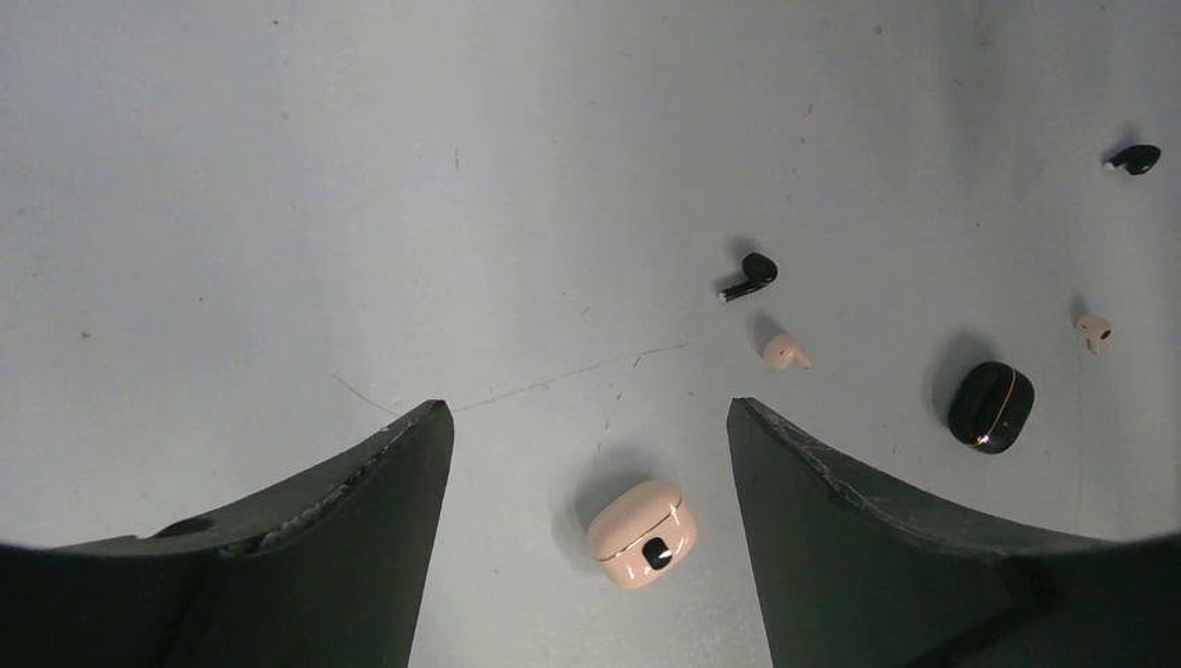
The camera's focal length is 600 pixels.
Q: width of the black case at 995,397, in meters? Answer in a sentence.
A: The black case at 995,397 is roughly 0.041 meters across.
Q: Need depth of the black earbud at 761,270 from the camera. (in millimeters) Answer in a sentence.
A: The black earbud at 761,270 has a depth from the camera of 301 millimeters.
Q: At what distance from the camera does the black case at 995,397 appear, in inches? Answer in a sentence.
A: In this image, the depth of the black case at 995,397 is roughly 13.5 inches.
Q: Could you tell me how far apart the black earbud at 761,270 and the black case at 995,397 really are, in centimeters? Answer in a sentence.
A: The real-world distance between the black earbud at 761,270 and the black case at 995,397 is approximately 16.9 centimeters.
